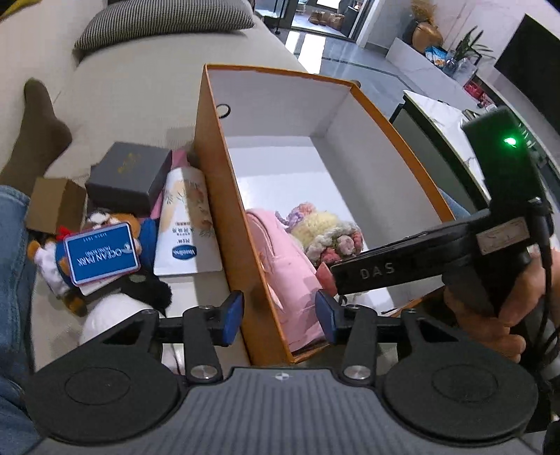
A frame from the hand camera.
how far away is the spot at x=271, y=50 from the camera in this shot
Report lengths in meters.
That's 0.568 meters.
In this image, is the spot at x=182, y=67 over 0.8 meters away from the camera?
Nope.
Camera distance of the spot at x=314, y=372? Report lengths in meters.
About 0.062 meters from the camera.
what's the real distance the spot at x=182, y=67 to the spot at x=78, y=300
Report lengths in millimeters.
About 493 millimeters, straight-line.
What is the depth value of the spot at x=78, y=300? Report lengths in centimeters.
17.9 centimeters.
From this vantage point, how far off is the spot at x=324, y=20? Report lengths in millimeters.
I'd say 1662 millimeters.
